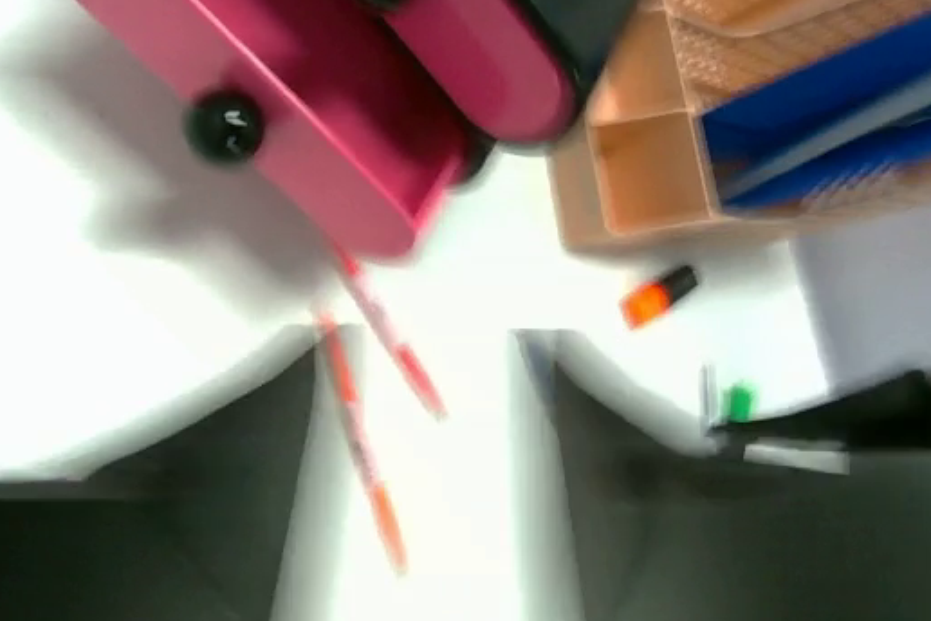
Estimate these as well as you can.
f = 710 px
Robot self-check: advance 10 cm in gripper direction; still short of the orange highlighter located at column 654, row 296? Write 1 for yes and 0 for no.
1
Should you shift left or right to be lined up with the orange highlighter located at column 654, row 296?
right
